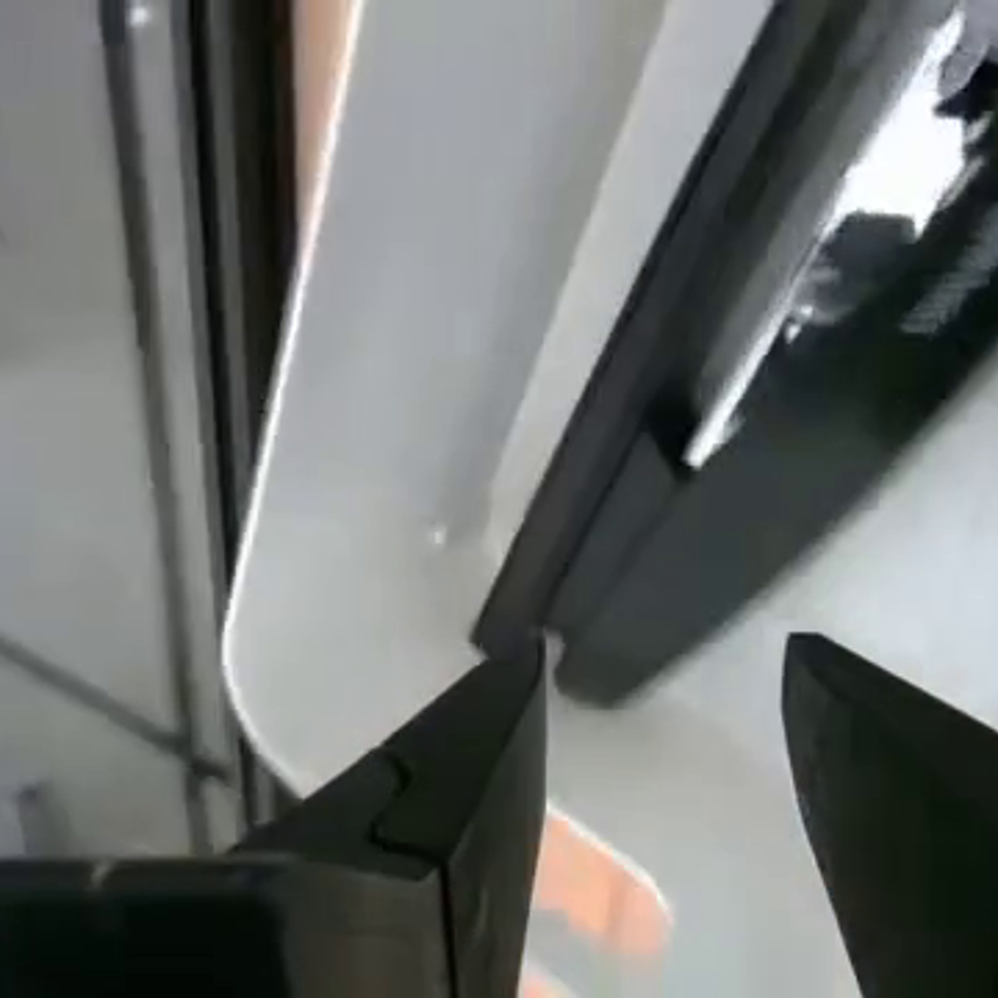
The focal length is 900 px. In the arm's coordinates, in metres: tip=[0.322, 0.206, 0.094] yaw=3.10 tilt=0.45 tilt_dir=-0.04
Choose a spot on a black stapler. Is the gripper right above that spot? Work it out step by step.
Black stapler: pixel (846, 334)
Spot straight below the gripper: (795, 490)
Offset right in the image ≈ 0.008 m
Offset up in the image ≈ 0.030 m
Image right, in the arm's axes = (cos(yaw), sin(yaw)) = (cos(3.10), sin(3.10)) = (-0.999, 0.042)
Image up, in the arm's axes = (-sin(yaw), cos(yaw)) = (-0.042, -0.999)
Move = offset right × image right + offset up × image up = 0.008 × (-0.999, 0.042) + 0.030 × (-0.042, -0.999) = (-0.009, -0.030) m
Goal = tip + move = (0.322, 0.206) + (-0.009, -0.030) = (0.313, 0.176) m
Length of the move = √((-0.009)² + (-0.030)²) = 0.031 m
Lined up (within 0.02 m)? 0.031 ≥ 0.02, so no
